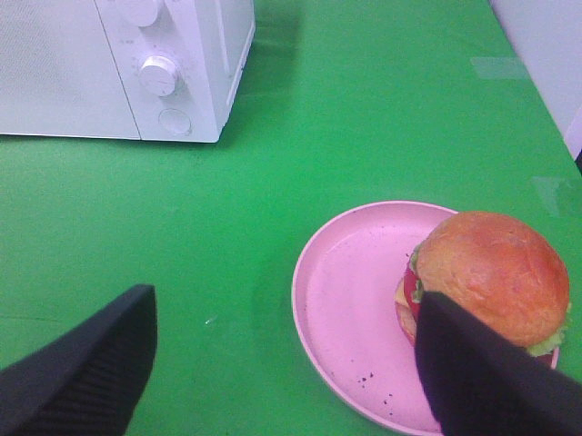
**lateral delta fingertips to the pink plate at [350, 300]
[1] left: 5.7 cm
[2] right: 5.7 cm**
[2]

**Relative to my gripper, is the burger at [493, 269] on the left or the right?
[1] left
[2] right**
[2]

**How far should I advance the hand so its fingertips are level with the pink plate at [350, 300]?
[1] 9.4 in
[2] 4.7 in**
[1]

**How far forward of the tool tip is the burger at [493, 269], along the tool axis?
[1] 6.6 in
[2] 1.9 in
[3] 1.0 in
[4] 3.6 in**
[1]

